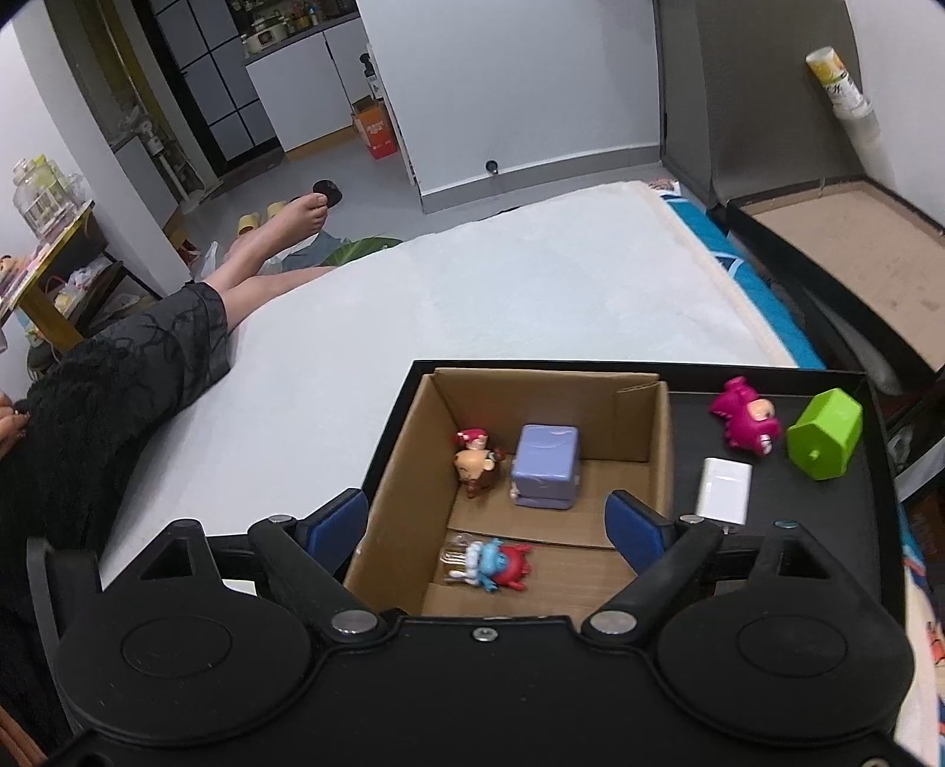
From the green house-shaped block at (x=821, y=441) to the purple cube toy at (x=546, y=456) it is 0.202 m.
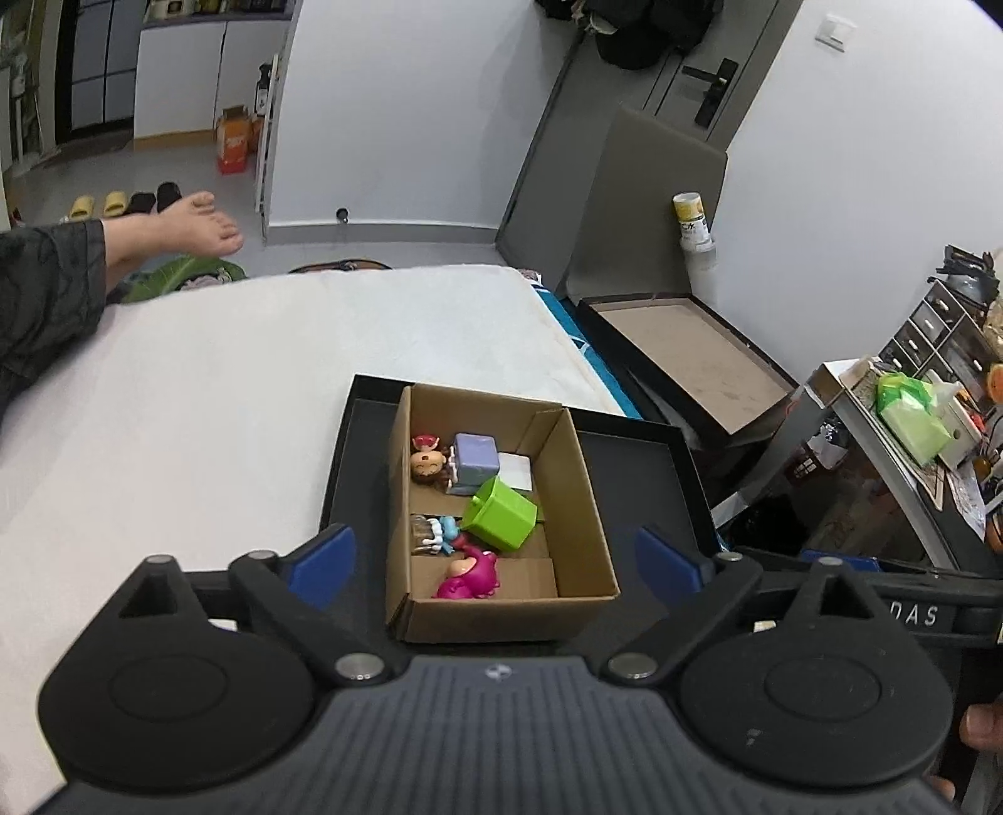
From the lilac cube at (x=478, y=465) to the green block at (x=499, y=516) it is 0.058 m.
